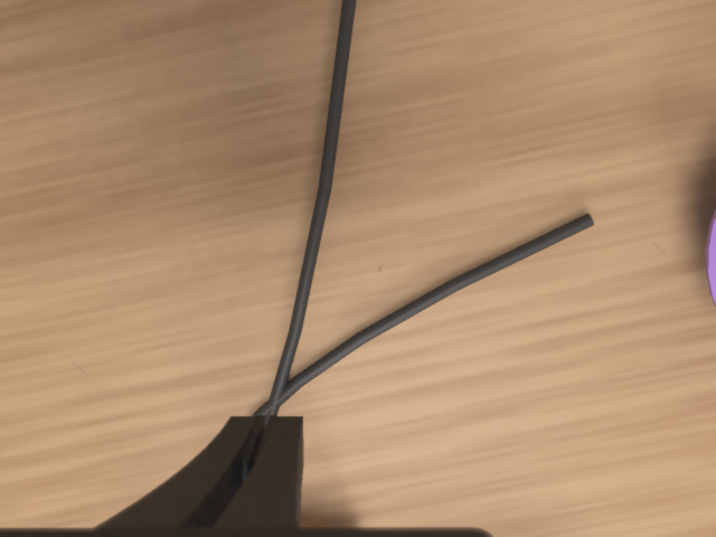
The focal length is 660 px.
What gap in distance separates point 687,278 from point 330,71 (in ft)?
0.503

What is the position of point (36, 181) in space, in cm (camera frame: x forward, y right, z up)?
(24.4, -11.9, 3.2)

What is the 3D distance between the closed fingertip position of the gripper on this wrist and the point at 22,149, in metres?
0.155

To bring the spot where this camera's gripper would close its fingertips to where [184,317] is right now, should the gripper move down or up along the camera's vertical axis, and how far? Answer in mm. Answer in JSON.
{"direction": "up", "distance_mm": 23}

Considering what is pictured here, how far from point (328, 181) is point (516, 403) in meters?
0.112

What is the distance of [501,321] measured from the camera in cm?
25.0

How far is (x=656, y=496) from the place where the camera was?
0.260 m

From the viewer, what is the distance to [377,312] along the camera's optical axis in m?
0.250

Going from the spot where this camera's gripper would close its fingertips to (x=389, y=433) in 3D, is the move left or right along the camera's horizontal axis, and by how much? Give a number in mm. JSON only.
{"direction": "right", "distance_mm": 35}

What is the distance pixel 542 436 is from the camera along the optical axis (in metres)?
0.257

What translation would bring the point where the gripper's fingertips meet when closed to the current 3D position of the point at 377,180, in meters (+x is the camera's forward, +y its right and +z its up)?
(0.081, 0.029, 0.074)

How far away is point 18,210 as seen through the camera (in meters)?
0.245

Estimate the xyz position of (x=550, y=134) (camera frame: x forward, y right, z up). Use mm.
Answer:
(239, 70, 49)

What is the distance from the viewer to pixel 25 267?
0.249 metres

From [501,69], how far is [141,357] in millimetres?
172

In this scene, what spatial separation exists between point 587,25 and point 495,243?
0.275 feet

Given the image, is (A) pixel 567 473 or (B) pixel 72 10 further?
(A) pixel 567 473

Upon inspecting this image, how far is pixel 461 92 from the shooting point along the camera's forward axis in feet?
0.779

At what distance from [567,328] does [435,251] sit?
2.31 inches

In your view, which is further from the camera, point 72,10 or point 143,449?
point 143,449

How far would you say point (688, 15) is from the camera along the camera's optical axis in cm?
23.3

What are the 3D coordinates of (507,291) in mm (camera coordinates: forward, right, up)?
(248, 56, -9)

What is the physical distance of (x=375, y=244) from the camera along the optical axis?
0.807 feet

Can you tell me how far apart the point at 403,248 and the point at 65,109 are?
13.4cm
